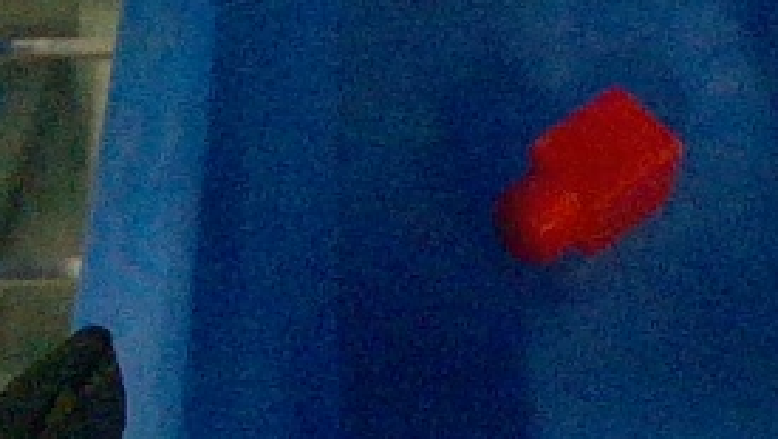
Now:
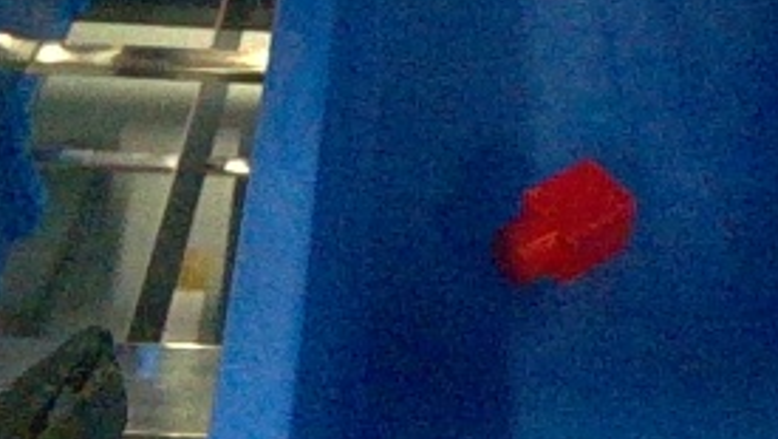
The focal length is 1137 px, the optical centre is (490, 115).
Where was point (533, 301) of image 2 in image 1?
[551, 280]
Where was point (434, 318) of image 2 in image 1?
[423, 314]
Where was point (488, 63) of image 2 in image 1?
out of view
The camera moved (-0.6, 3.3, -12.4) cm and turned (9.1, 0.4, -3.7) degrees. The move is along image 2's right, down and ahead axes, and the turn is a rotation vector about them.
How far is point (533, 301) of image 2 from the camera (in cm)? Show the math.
In image 1: (551, 280)
Lens distortion: small
With the camera's turn undone = (551, 280) rotated by (-9.1, -0.4, 3.7) degrees = (528, 474)
Parallax in y = 474 − 301 = 173 px
Pixels from centre = 474 − 115 = 359 px
Depth = (focal length × move down − pixels from centre × move ahead) / parallax = (1137 × 3.3 − 359 × (-12.4)) / 173 = (3752.1 − (-4451.6)) / 173 = 8203.7 / 173 = 47.4 cm
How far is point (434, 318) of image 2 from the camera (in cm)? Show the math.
In image 1: (423, 314)
Lens distortion: small
With the camera's turn undone = (423, 314) rotated by (-9.1, -0.4, 3.7) degrees = (393, 502)
Parallax in y = 502 − 318 = 184 px
Pixels from centre = 502 − 115 = 387 px
Depth = (focal length × move down − pixels from centre × move ahead) / parallax = (1137 × 3.3 − 387 × (-12.4)) / 184 = (3752.1 − (-4798.8)) / 184 = 8550.9 / 184 = 46.5 cm
